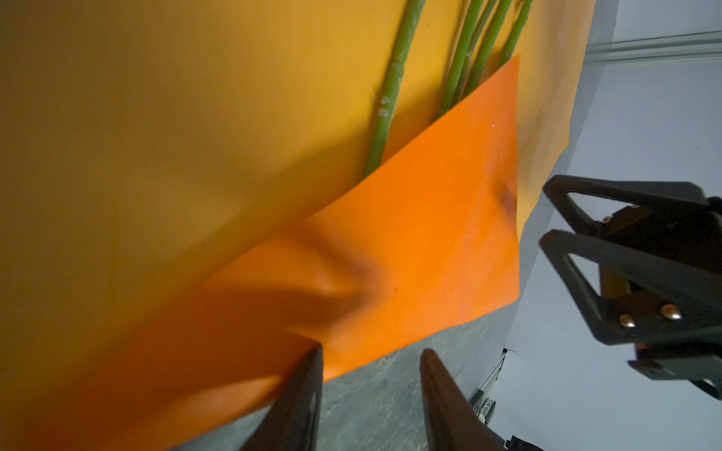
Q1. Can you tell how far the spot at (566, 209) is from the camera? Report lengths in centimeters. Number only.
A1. 18.2

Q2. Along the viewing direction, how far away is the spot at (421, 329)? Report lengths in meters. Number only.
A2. 0.158

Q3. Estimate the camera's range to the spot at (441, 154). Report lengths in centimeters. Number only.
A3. 11.5

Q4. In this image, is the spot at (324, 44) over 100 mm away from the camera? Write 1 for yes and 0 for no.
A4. 0

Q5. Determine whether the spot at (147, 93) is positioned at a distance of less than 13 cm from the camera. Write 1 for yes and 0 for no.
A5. 1

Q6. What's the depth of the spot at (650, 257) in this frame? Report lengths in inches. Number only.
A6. 5.1

